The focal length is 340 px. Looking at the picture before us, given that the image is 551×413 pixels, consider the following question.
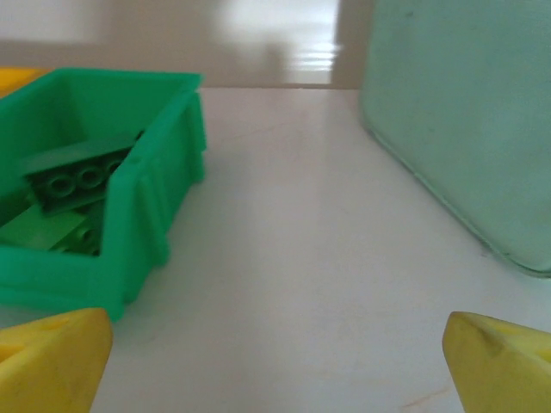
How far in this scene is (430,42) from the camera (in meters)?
0.236

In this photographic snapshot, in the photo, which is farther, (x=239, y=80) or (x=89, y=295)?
(x=239, y=80)

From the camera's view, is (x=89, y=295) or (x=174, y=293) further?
(x=174, y=293)

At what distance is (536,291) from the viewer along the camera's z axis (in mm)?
201

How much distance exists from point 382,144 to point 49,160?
0.268 meters

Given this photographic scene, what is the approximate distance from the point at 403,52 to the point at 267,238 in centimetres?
18.2

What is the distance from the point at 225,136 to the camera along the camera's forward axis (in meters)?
0.345

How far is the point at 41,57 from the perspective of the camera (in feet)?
1.507

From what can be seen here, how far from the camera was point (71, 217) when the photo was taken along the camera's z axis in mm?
198

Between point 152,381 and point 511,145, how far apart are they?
0.229 meters

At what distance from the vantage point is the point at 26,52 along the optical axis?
45.7 centimetres

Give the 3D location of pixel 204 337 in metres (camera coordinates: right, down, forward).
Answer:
(-0.037, 0.069, 0.178)

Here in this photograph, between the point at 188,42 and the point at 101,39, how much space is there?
0.116 meters

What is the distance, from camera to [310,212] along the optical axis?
0.255 metres

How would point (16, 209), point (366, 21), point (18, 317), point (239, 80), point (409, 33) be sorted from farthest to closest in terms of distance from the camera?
point (239, 80) > point (366, 21) > point (409, 33) > point (16, 209) > point (18, 317)

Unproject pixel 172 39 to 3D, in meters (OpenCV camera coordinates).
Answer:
(-0.133, -0.220, 0.441)

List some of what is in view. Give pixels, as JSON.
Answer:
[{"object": "green bin", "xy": [164, 171]}]

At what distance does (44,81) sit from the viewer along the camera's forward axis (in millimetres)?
245
